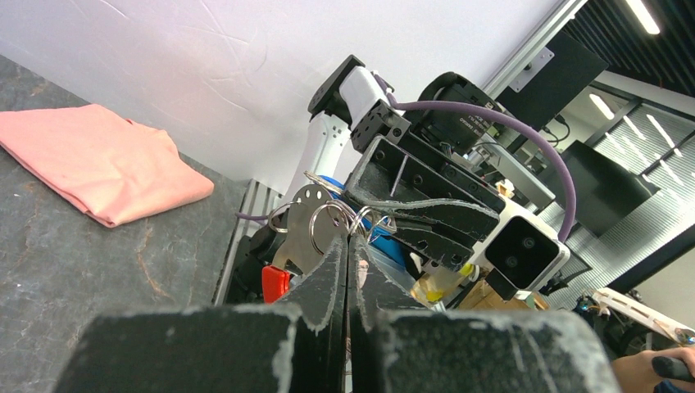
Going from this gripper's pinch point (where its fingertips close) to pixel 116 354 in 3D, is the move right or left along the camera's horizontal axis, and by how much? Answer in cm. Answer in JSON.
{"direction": "left", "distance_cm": 1.9}

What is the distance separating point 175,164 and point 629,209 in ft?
14.174

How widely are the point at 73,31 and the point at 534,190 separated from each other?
1077 mm

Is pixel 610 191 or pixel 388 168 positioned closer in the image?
pixel 388 168

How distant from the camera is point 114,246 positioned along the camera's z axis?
1.514 ft

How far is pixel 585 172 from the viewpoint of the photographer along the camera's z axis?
4.117 meters

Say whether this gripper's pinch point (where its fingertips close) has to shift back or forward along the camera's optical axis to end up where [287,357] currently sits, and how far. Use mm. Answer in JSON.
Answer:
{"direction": "back", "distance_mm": 117}

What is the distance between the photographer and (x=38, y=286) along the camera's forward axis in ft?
1.216

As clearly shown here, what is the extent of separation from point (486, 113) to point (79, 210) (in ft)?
1.684

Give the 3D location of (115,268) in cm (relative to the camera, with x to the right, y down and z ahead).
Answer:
(-29.9, 8.9, 44.0)

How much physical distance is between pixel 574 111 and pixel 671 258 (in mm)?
2260

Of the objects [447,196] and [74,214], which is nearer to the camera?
[447,196]

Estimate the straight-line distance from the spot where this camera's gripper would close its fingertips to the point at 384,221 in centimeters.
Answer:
4.1

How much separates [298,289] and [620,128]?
205.58 inches

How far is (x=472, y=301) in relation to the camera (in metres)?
2.859

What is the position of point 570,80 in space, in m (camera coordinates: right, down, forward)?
(0.510, -0.275, 0.825)

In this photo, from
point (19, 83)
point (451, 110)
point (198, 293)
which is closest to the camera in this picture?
point (451, 110)

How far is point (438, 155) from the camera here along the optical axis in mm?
249

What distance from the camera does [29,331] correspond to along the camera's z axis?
0.338 m

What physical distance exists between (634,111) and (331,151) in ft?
16.308

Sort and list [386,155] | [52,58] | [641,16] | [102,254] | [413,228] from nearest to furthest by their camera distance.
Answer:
[413,228]
[386,155]
[102,254]
[52,58]
[641,16]

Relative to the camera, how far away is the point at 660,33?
334.6 centimetres

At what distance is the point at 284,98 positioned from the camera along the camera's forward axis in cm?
72.2

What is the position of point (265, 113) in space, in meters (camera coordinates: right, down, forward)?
(-0.183, -0.175, 0.734)

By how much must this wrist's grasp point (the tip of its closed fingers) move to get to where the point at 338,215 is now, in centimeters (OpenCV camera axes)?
(-0.5, -1.0, 2.2)

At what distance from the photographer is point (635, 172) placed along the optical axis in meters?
3.802
